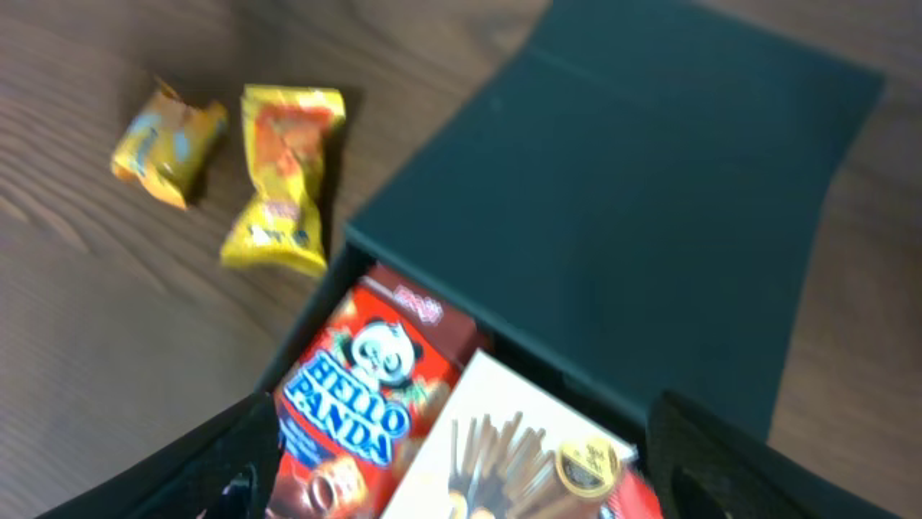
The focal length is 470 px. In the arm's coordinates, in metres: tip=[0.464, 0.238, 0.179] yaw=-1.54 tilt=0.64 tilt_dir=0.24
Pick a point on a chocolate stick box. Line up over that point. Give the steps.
Chocolate stick box: at (516, 459)
Where the gripper would land: (498, 388)
Gap right in the image ≈ 0.008 m
Gap up in the image ≈ -0.028 m
Image right, in the arm's axes = (cos(yaw), sin(yaw)) = (cos(-1.54), sin(-1.54)) = (0.031, -1.000)
Image up, in the arm's axes = (-sin(yaw), cos(yaw)) = (1.000, 0.031)
Move = gap right × image right + gap up × image up = 0.008 × (0.031, -1.000) + (-0.028) × (1.000, 0.031) = (-0.028, -0.009) m
Goal = tip + move = (0.464, 0.238) + (-0.028, -0.009) = (0.436, 0.229) m
Distance to move = √((-0.028)² + (-0.009)²) = 0.029 m
Lined up before moving (within 0.02 m)? 0.029 ≥ 0.02, so no
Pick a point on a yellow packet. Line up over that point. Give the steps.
Yellow packet: at (175, 130)
Where the gripper would land: (498, 388)
Gap right in the image ≈ -0.215 m
Gap up in the image ≈ 0.159 m
Image right, in the arm's axes = (cos(yaw), sin(yaw)) = (cos(-1.54), sin(-1.54)) = (0.031, -1.000)
Image up, in the arm's axes = (-sin(yaw), cos(yaw)) = (1.000, 0.031)
Move = gap right × image right + gap up × image up = -0.215 × (0.031, -1.000) + 0.159 × (1.000, 0.031) = (0.152, 0.220) m
Goal = tip + move = (0.464, 0.238) + (0.152, 0.220) = (0.616, 0.458) m
Distance to move = √(0.152² + 0.220²) = 0.267 m
Lined up before moving (within 0.02 m)? 0.267 ≥ 0.02, so no
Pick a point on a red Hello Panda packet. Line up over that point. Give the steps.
Red Hello Panda packet: at (363, 391)
Where the gripper would land: (498, 388)
Gap right in the image ≈ -0.060 m
Gap up in the image ≈ -0.002 m
Image right, in the arm's axes = (cos(yaw), sin(yaw)) = (cos(-1.54), sin(-1.54)) = (0.031, -1.000)
Image up, in the arm's axes = (-sin(yaw), cos(yaw)) = (1.000, 0.031)
Move = gap right × image right + gap up × image up = -0.060 × (0.031, -1.000) + (-0.002) × (1.000, 0.031) = (-0.004, 0.060) m
Goal = tip + move = (0.464, 0.238) + (-0.004, 0.060) = (0.460, 0.298) m
Distance to move = √((-0.004)² + 0.060²) = 0.060 m
Lined up before moving (within 0.02 m)? 0.060 ≥ 0.02, so no
